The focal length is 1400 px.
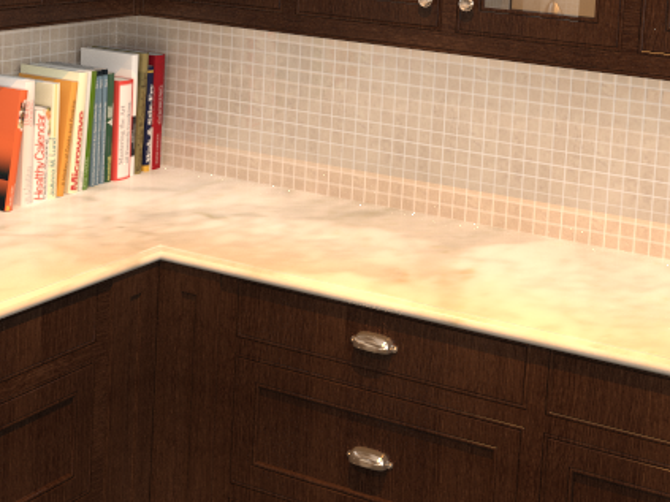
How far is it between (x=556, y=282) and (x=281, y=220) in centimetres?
68

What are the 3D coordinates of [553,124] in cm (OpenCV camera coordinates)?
(49, -28, 313)

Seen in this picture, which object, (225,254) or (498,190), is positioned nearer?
(225,254)

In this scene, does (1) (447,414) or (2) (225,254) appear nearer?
(1) (447,414)

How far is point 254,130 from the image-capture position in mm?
3520

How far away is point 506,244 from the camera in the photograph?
3112 mm

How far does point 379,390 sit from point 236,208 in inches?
27.5

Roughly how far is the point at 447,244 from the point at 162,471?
77 cm

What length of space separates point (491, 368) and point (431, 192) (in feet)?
2.45

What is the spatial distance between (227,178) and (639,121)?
1.09 metres

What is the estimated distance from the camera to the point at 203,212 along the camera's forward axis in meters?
3.23

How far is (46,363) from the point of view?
2.73 metres

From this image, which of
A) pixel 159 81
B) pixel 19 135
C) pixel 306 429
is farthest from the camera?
pixel 159 81

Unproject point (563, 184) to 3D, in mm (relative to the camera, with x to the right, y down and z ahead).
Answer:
(509, -149, 3145)

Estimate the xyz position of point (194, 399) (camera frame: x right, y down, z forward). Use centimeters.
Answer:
(-29, 30, 300)

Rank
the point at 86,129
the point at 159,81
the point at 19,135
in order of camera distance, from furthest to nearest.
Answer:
1. the point at 159,81
2. the point at 86,129
3. the point at 19,135

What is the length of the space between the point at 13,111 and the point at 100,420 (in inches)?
28.2

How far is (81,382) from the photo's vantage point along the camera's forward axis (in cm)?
283

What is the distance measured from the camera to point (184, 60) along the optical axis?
358cm

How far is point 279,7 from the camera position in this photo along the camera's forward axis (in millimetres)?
3064

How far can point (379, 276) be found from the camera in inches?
112

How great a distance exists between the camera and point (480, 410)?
2682 millimetres

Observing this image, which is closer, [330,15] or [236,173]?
[330,15]
